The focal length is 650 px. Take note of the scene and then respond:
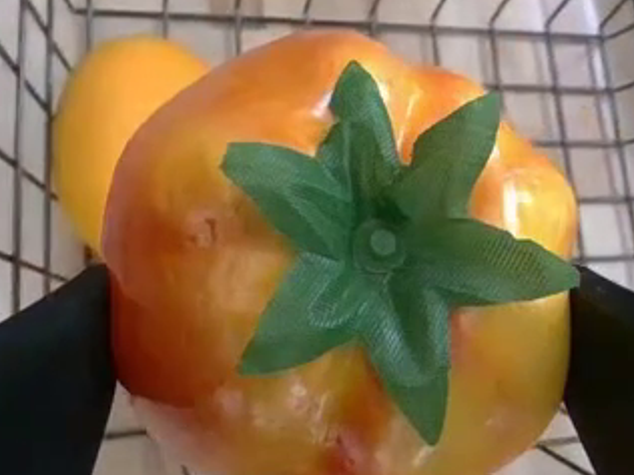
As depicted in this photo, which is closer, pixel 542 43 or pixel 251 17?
pixel 251 17

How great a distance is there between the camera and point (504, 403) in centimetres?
8.9

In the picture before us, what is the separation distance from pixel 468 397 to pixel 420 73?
4.7 centimetres

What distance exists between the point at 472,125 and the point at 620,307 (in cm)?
3.2

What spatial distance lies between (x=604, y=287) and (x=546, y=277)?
0.018 meters

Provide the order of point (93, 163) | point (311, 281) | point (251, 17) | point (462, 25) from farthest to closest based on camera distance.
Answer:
1. point (462, 25)
2. point (251, 17)
3. point (93, 163)
4. point (311, 281)

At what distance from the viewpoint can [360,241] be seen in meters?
0.086

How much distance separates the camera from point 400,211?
0.280 feet

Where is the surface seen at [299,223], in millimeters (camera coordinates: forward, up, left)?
(83, 2, 2)

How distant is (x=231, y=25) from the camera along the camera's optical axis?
0.254 metres

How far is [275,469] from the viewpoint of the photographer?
0.088 m

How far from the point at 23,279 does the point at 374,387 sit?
0.170 m

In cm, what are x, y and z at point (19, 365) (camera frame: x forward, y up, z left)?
(7.1, -1.4, 3.3)

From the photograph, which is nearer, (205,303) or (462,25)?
(205,303)

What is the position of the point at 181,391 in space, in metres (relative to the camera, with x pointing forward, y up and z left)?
(0.087, -0.020, 0.018)

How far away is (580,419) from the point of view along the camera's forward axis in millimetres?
99

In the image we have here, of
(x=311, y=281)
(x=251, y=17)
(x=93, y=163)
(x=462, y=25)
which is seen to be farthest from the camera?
(x=462, y=25)

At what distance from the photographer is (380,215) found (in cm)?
8.7

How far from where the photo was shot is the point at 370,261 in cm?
8.5

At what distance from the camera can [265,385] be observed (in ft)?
0.273

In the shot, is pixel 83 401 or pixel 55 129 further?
pixel 55 129

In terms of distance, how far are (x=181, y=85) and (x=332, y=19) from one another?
0.101 meters
